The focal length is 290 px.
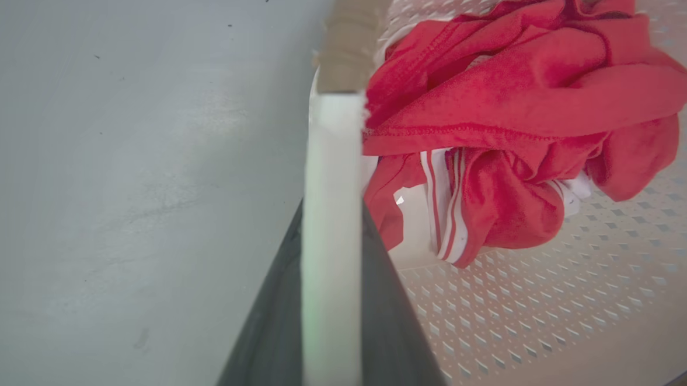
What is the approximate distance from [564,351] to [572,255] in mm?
106

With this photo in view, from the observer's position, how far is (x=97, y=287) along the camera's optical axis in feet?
0.74

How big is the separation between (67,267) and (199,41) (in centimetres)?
20.5

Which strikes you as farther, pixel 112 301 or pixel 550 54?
pixel 112 301

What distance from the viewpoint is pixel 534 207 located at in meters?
0.20

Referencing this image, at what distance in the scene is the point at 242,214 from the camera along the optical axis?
0.24 metres

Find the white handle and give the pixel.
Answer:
(331,170)

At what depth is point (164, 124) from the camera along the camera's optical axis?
0.20 m

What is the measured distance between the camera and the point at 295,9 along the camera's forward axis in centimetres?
19.7

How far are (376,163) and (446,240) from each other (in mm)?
104

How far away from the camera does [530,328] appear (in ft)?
0.69

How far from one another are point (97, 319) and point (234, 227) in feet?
0.47

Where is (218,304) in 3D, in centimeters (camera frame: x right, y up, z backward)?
(-11.0, -9.9, -25.5)

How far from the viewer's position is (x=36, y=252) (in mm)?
210

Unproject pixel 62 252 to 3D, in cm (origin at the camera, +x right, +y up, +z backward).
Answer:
(-21.9, -4.7, -21.4)

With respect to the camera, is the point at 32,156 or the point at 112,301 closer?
the point at 32,156

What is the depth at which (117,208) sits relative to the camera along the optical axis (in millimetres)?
214
